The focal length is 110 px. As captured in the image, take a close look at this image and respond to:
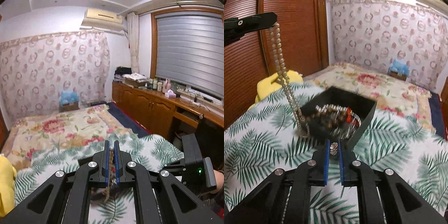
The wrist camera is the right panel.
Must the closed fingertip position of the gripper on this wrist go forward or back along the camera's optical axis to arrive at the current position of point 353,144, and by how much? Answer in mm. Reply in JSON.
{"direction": "forward", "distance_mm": 61}

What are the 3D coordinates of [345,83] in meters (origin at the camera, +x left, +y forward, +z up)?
(-0.096, 0.997, 0.273)

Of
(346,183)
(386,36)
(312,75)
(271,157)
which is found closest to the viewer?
(346,183)

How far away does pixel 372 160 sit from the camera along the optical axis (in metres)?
0.18

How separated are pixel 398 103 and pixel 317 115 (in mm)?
766

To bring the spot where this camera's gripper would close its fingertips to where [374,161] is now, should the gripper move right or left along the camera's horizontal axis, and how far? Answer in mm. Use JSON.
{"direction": "right", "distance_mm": 74}

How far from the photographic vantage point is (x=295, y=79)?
0.69 meters

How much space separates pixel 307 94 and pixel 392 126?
0.29 metres

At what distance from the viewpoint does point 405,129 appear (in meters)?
0.22

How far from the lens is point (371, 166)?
16.8 cm

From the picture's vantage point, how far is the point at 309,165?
2.84 inches

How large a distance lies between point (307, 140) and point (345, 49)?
85.38 inches

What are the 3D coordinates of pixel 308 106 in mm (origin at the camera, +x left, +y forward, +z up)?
(61, 234, 14)

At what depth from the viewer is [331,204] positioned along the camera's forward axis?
0.396 feet

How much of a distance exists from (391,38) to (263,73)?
6.336 feet

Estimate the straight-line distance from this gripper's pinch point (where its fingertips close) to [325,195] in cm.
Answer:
9.5

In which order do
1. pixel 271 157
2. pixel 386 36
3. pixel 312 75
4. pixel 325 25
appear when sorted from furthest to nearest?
pixel 325 25, pixel 386 36, pixel 312 75, pixel 271 157

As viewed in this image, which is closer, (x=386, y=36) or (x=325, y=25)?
(x=386, y=36)

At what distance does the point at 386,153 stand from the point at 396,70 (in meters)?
1.83

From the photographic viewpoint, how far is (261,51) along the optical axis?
62.6 centimetres

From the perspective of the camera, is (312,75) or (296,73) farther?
(312,75)

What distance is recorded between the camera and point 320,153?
9.3 cm

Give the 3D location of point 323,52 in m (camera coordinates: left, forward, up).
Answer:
(0.172, 1.307, 0.831)

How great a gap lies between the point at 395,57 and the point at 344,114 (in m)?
1.93

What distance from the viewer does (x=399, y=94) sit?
0.88 metres

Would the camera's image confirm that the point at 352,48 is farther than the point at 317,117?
Yes

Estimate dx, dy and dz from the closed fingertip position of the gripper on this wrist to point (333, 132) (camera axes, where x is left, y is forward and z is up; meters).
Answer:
(0.003, 0.083, 0.001)
